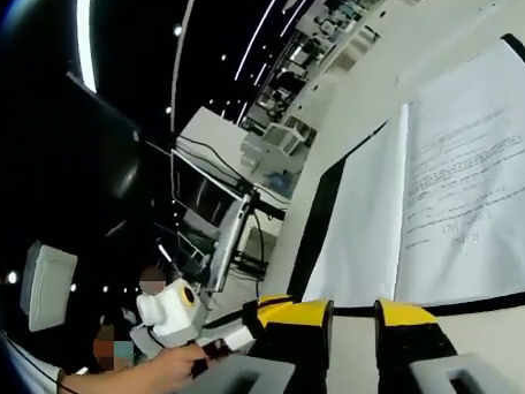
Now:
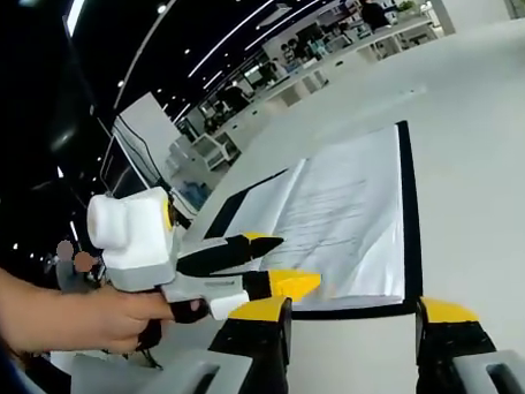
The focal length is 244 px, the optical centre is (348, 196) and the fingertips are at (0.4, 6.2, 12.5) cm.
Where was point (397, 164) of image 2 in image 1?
out of view
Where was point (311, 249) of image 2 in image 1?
[474, 211]
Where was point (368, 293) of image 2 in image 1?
out of view
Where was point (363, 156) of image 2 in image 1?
[484, 80]
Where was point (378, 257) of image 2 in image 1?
out of view
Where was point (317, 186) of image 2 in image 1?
[444, 127]
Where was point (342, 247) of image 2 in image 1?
[522, 199]
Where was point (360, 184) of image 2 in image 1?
[500, 115]
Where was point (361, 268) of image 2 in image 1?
out of view
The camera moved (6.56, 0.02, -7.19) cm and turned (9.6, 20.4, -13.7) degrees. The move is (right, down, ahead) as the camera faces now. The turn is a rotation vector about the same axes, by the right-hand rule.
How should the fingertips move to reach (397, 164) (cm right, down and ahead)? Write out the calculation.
Match in image 1: out of view, so can't triangulate
Depth by eye ≈ 30.6 cm
Right of the camera ≈ 6.3 cm
Down from the camera ≈ -4.2 cm
Offset = (right, down, depth) - fingertips = (6.3, -4.2, 30.6) - (0.4, 6.2, 12.5) = (5.9, -10.4, 18.1) cm
Between the fingers? no
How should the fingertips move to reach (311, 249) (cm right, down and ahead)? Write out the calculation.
Match in image 1: (474, 211)
Lens distortion: too large to triangulate
Depth by eye ≈ 26.2 cm
Right of the camera ≈ -4.1 cm
Down from the camera ≈ 5.8 cm
Offset = (right, down, depth) - fingertips = (-4.1, 5.8, 26.2) - (0.4, 6.2, 12.5) = (-4.5, -0.4, 13.7) cm
Between the fingers? no
